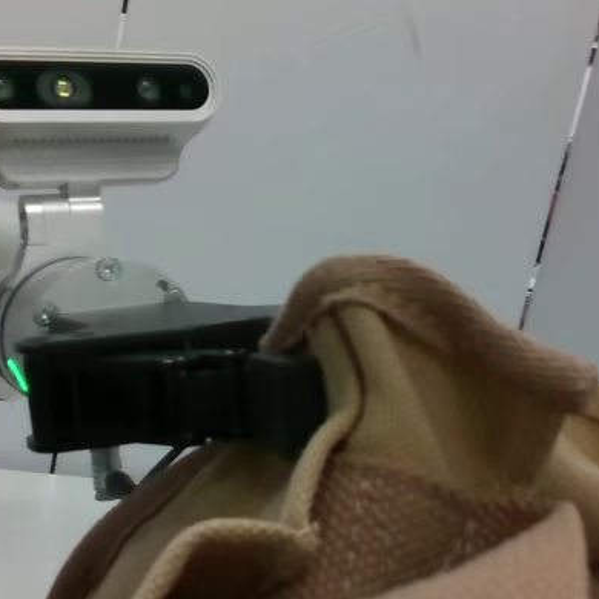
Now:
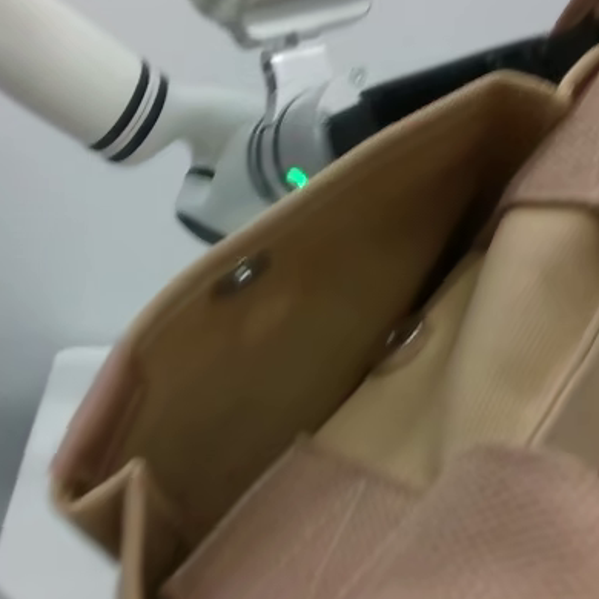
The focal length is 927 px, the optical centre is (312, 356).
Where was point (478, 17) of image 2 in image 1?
[328, 142]
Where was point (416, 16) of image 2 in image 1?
[263, 131]
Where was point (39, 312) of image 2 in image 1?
out of view
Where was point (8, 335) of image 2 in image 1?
out of view
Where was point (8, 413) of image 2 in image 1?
out of view
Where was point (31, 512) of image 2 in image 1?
out of view
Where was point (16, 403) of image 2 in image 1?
out of view
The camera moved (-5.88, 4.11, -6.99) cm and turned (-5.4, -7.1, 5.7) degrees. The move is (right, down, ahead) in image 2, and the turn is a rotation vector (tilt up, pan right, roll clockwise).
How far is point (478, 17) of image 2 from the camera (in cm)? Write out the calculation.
In image 1: (328, 142)
Lens distortion: small
With the camera's turn undone = (328, 142) rotated by (5.4, 7.1, -5.7) degrees = (419, 39)
Shift in x = 419 − 478 = -59 px
Pixels from centre = 419 − 312 = 107 px
Depth = (focal length × move right − pixels from centre × move ahead) ÷ shift = (927 × (-5.88) − 107 × (-6.99)) ÷ (-59) = (-5450.76 − (-747.93)) ÷ (-59) = -4702.83 ÷ (-59) = 79.7 cm
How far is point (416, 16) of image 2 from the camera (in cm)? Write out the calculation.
In image 1: (263, 131)
Lens distortion: small
With the camera's turn undone = (263, 131) rotated by (5.4, 7.1, -5.7) degrees = (351, 37)
Shift in x = 351 − 416 = -65 px
Pixels from centre = 351 − 312 = 39 px
Depth = (focal length × move right − pixels from centre × move ahead) ÷ shift = (927 × (-5.88) − 39 × (-6.99)) ÷ (-65) = (-5450.76 − (-272.61)) ÷ (-65) = -5178.15 ÷ (-65) = 79.7 cm
